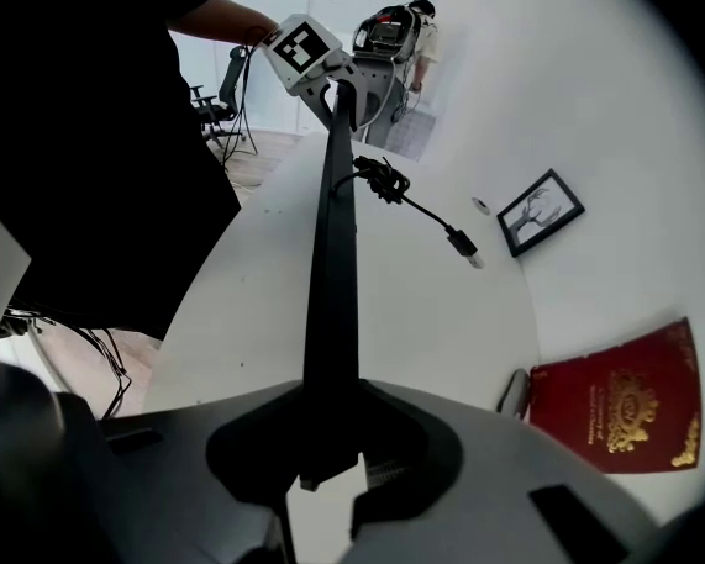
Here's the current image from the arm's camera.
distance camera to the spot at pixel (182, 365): 5.5 inches
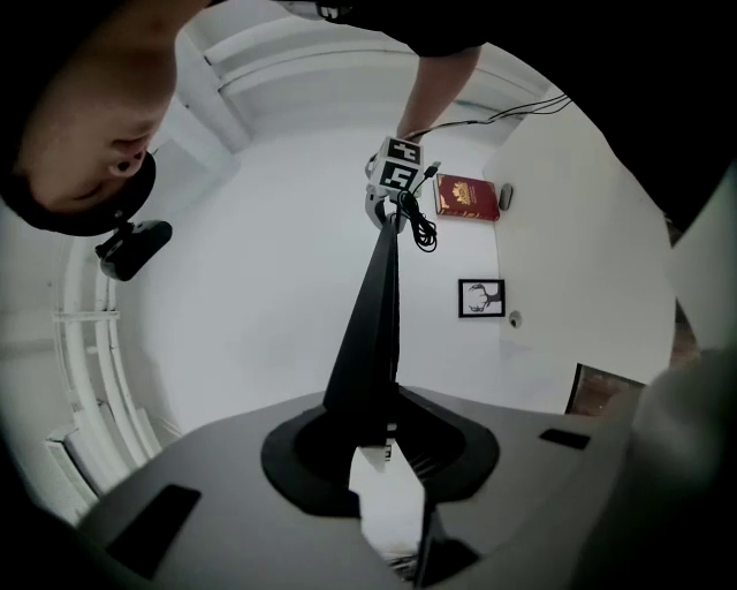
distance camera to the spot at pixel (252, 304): 23.7 inches
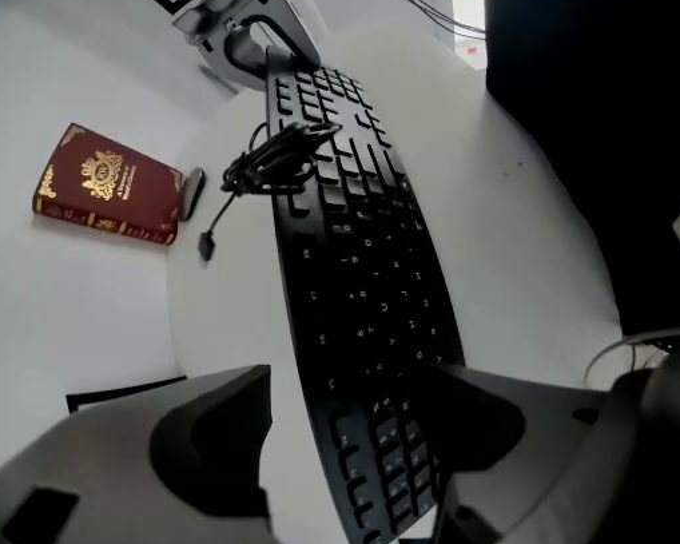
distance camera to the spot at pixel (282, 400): 8.4 inches
